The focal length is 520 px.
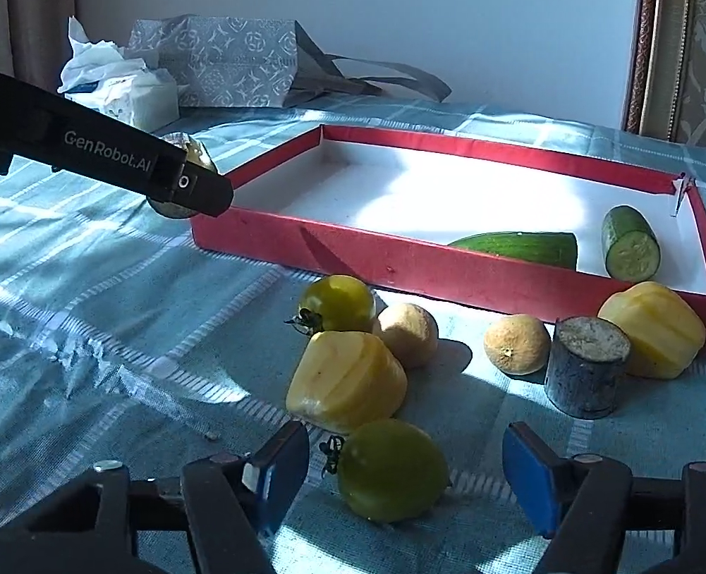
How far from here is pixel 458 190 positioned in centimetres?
39.4

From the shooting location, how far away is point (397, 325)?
0.22m

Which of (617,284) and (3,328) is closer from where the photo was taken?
(617,284)

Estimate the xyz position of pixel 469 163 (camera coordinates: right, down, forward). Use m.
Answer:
(0.094, -0.102, 0.416)

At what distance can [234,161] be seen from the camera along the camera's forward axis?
48.7 cm

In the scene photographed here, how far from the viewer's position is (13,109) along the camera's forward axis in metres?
0.12

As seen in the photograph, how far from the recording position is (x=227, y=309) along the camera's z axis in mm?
273

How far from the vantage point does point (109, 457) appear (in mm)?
187

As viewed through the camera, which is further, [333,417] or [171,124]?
[171,124]

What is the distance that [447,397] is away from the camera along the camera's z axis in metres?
0.21

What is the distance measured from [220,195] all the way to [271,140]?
37.6 cm

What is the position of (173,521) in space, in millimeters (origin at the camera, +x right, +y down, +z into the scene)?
(-33, 41, 84)

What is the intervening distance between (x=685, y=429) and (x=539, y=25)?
0.72 metres

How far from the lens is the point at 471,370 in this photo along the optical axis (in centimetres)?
22.9

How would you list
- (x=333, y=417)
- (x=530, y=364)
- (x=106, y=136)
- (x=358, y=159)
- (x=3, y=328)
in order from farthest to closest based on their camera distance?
(x=358, y=159), (x=3, y=328), (x=530, y=364), (x=333, y=417), (x=106, y=136)

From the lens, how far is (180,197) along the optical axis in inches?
7.03

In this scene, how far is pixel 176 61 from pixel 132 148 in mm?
601

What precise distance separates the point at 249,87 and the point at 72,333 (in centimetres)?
48.1

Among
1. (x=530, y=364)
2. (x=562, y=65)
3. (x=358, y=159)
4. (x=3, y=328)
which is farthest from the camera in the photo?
(x=562, y=65)

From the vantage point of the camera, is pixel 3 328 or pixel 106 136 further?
pixel 3 328

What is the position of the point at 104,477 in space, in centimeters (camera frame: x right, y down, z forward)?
(-4.5, 3.3, 8.2)

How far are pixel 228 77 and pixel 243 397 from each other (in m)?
0.56

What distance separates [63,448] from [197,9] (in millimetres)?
1033
